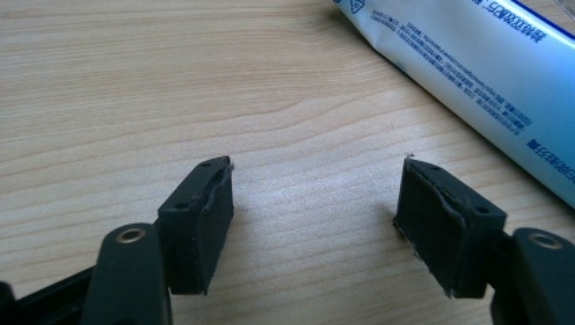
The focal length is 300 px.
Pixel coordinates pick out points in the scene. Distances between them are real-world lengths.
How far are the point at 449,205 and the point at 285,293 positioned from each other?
56 millimetres

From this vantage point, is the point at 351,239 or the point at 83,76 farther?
the point at 83,76

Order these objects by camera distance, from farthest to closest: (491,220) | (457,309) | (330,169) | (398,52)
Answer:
(398,52) → (330,169) → (457,309) → (491,220)

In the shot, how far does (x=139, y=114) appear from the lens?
0.13 meters

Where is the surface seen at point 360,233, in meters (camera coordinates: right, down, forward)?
(0.026, 0.025, 0.105)

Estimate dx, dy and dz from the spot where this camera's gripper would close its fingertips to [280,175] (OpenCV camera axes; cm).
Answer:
(-1.3, -0.3, 0.2)

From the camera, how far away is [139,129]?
126 mm

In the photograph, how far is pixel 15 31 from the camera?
157mm

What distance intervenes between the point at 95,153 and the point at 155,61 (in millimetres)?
56

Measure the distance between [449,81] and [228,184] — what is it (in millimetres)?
99

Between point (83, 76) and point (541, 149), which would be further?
point (83, 76)

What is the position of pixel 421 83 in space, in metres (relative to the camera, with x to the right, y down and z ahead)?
(0.061, -0.037, 0.134)

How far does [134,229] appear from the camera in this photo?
6.5 centimetres

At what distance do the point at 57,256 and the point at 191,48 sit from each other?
10.9 cm

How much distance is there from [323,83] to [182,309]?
10.9cm

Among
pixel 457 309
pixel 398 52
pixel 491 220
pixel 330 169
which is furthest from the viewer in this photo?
pixel 398 52

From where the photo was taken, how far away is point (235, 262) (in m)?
0.10

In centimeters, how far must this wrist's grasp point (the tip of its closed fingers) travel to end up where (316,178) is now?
0.3

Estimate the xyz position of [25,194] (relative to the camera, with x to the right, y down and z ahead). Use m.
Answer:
(-0.100, 0.012, 0.111)

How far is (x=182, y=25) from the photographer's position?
162 millimetres

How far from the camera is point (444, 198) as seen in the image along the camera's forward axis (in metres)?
0.07

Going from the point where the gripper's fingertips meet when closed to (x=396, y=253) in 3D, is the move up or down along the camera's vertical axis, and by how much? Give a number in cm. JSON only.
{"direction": "down", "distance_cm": 2.4}

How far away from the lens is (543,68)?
3.78 inches

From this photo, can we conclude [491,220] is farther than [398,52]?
No

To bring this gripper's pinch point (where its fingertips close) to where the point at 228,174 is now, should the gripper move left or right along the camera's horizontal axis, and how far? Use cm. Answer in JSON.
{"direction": "left", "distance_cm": 2.7}

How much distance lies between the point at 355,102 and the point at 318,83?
20 mm

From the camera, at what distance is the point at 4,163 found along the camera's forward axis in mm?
117
